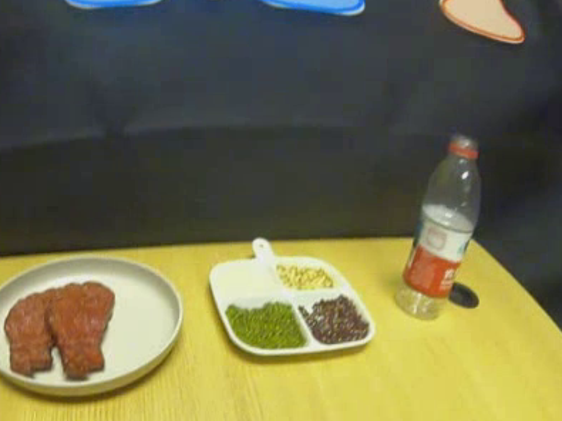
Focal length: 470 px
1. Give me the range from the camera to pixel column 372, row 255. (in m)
0.626m
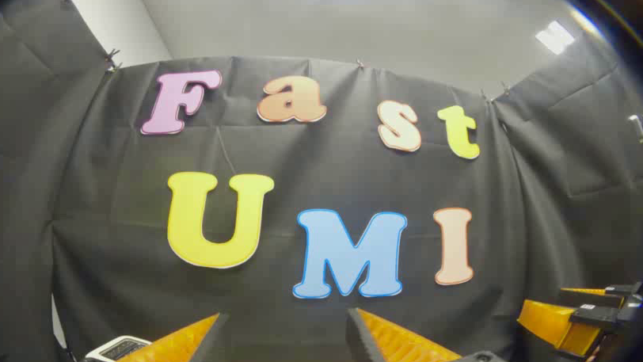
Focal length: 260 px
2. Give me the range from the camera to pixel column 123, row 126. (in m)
0.781m
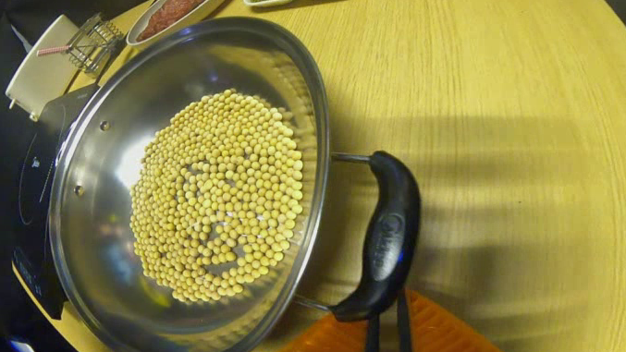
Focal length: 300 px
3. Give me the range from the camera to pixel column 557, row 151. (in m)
0.151m
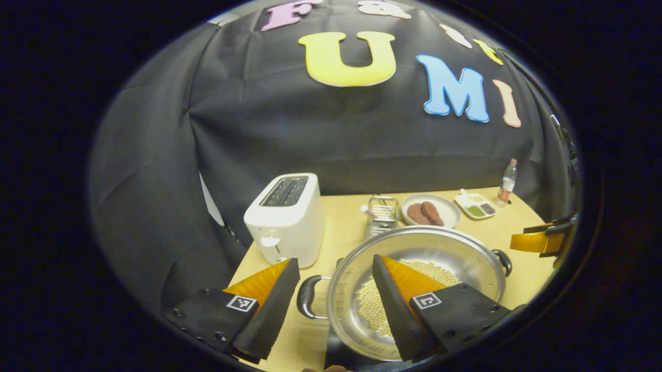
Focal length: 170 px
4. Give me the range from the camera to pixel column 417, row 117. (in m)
0.488m
